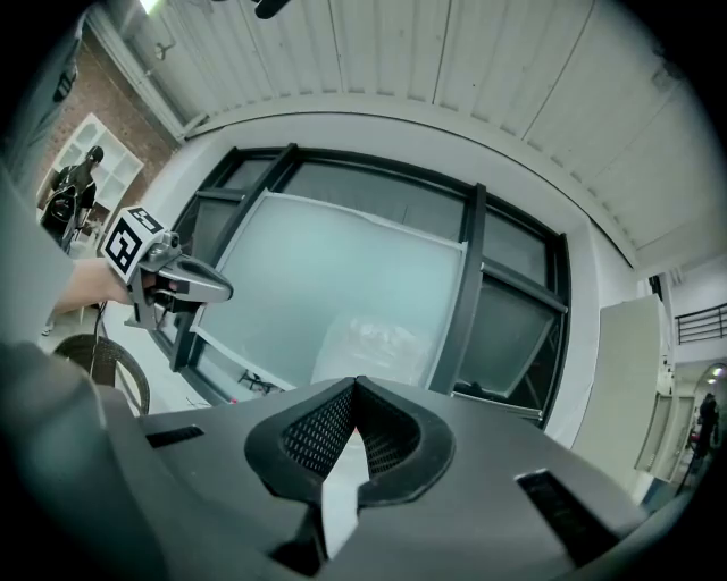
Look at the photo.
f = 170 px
Q1. How far off is the spot at (294, 252) from whoever took this picture? (in millimetres) Just the number.
A1. 1049

Q2. Q: distance between the spot at (467, 270) and the spot at (245, 288)? (in millimetres) Just the number.
A2. 1382

Q3. From the viewpoint of this shot, is the spot at (499, 224) under 710 millimetres away? True or false?
A3. False.

Q4. Farther one, the spot at (261, 375) or the spot at (294, 191)?
A4. spot at (294, 191)

